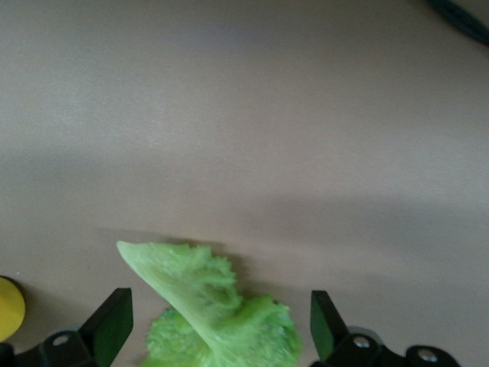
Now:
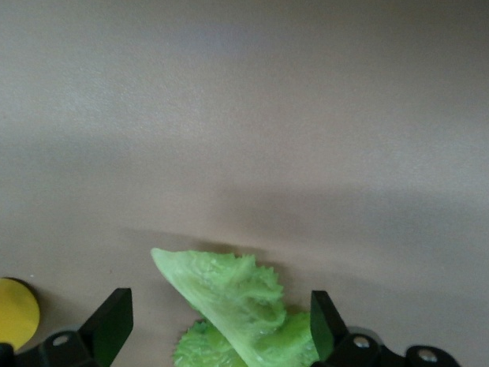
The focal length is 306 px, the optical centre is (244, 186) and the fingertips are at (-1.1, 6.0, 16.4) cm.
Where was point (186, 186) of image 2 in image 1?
[153, 189]
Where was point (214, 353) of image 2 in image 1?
[181, 337]
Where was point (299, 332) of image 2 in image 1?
[251, 313]
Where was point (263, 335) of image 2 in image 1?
[220, 317]
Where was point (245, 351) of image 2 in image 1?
[205, 331]
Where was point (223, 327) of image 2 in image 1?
[182, 309]
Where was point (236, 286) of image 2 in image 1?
[193, 273]
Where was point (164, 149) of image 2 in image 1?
[133, 158]
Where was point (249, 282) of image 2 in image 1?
[205, 270]
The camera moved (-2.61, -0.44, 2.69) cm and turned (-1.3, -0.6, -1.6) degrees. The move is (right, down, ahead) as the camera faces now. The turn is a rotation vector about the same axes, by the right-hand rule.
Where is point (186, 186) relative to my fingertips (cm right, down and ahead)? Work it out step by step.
Same point in image 1: (153, 189)
Lens distortion: small
With the camera's turn undone = (153, 189) rotated by (1.3, 0.6, 1.6) degrees = (157, 180)
Shift in x = 157 - 186 = -29 px
Pixels from centre = 157 - 244 = -87 px
Depth = (focal length * move right - pixels from centre * move ahead) / shift = (306 * (-2.61) - (-87) * 2.69) / (-29) = (-798.66 - (-234.03)) / (-29) = -564.63 / (-29) = 19.5 cm
Right of the camera = (x - centre x) * depth / focal length = (186 - 244) * 19.5 / 306 = -3.7 cm
Down from the camera = (y - centre y) * depth / focal length = (186 - 186) * 19.5 / 306 = 0.0 cm
Offset = (right, down, depth) - fingertips = (-3.7, 0.0, 19.5) - (-1.1, 6.0, 16.4) = (-2.6, -6.0, 3.1) cm
Between the fingers? no
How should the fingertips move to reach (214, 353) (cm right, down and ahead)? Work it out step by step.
Same point in image 1: (181, 337)
Lens distortion: small
With the camera's turn undone = (181, 337) rotated by (1.3, 0.6, 1.6) degrees = (181, 326)
Shift in x = 181 - 214 = -33 px
Pixels from centre = 181 - 244 = -63 px
Depth = (focal length * move right - pixels from centre * move ahead) / shift = (306 * (-2.61) - (-63) * 2.69) / (-33) = (-798.66 - (-169.47)) / (-33) = -629.19 / (-33) = 19.1 cm
Right of the camera: about -1.9 cm
Down from the camera: about 10.6 cm
Offset = (right, down, depth) - fingertips = (-1.9, 10.6, 19.1) - (-1.1, 6.0, 16.4) = (-0.8, 4.6, 2.7) cm
Between the fingers? no
